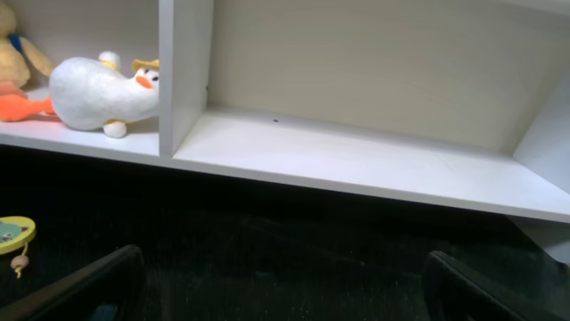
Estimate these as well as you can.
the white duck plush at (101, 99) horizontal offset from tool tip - 195mm to the left.
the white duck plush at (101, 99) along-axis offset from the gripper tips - 223mm.
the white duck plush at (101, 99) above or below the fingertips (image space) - Above.
